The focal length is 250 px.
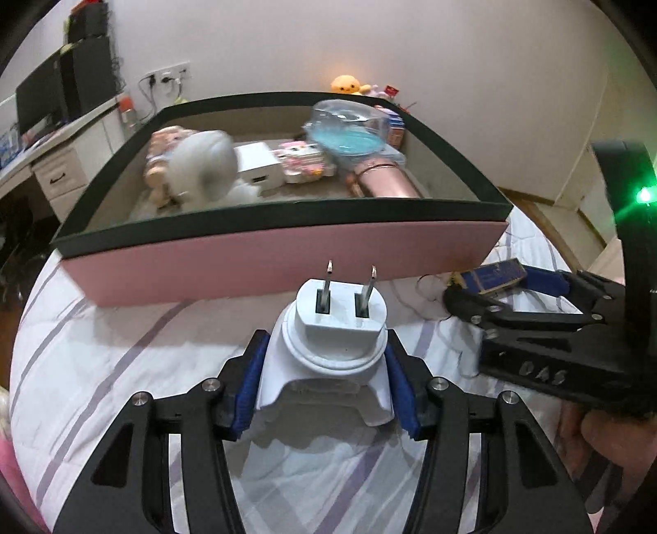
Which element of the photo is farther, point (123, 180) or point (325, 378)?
point (123, 180)

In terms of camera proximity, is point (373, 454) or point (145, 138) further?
point (145, 138)

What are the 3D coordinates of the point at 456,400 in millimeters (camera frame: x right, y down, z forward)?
(41, 40, 62)

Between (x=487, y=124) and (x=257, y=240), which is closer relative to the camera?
(x=257, y=240)

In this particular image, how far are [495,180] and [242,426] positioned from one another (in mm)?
2368

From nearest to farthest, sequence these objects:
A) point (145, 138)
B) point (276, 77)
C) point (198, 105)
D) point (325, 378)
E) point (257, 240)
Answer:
point (325, 378)
point (257, 240)
point (145, 138)
point (198, 105)
point (276, 77)

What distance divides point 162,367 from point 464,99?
180.8 centimetres

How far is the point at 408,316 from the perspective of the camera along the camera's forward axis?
0.463 feet

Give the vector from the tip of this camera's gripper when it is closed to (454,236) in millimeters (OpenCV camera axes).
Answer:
(79, -55, 5)

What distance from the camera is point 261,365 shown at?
9.0 centimetres

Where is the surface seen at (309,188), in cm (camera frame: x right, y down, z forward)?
(-1.1, -6.8, 20.2)

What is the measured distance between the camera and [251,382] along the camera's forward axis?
0.263 feet

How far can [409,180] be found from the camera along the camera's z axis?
15.6 cm

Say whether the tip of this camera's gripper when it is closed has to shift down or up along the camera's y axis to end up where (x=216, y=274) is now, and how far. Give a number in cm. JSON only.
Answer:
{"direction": "up", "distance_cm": 3.3}

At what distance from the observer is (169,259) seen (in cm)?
10.6

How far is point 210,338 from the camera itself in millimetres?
120

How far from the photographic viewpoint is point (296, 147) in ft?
0.66

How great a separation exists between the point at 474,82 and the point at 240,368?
181.7cm

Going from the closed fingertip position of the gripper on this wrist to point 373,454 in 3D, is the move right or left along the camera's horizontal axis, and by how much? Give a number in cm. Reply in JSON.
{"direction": "right", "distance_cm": 2.4}

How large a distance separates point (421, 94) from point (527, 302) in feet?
4.84

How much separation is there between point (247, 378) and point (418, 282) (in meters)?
0.12

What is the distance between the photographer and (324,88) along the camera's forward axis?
3.454 ft

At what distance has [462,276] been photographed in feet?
0.49

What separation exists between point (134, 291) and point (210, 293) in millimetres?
48

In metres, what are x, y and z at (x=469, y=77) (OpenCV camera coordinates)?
(0.898, -1.180, 1.002)

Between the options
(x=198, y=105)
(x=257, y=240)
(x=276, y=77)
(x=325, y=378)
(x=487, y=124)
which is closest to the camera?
(x=325, y=378)

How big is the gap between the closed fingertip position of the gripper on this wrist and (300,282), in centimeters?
3.2
